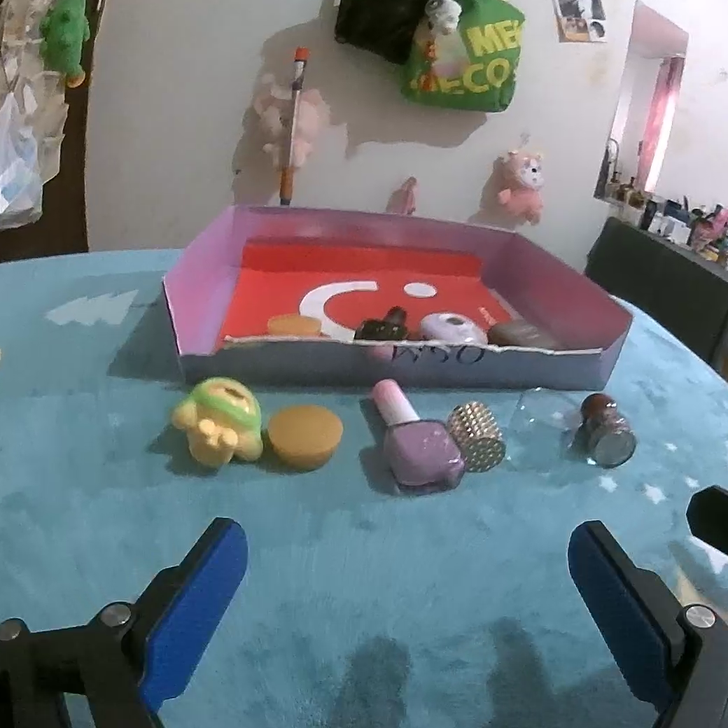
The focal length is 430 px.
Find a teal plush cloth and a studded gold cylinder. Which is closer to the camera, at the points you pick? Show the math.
Teal plush cloth: pixel (407, 689), depth ≈ 12.8 cm
Studded gold cylinder: pixel (472, 428), depth ≈ 22.3 cm
Comparison: 12.8 < 22.3
Closer to the camera: teal plush cloth
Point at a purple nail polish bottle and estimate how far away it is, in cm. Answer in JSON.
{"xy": [422, 453], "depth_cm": 20.6}
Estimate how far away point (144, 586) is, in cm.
13.8
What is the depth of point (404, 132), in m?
1.133
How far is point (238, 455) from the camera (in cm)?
19.8
